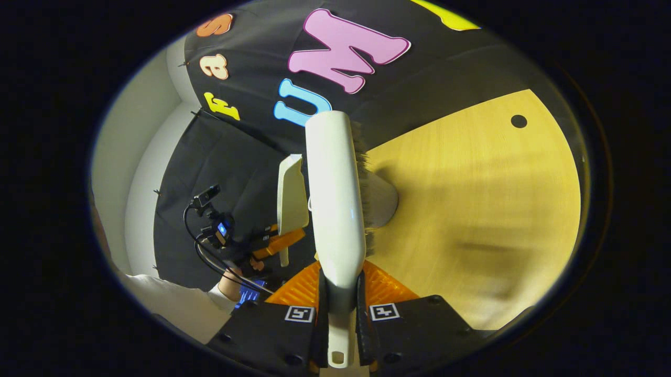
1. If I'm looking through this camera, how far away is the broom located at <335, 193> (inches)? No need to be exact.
4 inches
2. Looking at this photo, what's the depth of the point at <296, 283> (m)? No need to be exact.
0.10 meters
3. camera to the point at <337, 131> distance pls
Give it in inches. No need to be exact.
4 inches
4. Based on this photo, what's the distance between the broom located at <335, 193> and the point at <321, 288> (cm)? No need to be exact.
7 centimeters
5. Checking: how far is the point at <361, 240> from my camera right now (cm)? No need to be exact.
11 centimeters
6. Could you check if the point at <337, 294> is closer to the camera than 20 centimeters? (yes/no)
yes
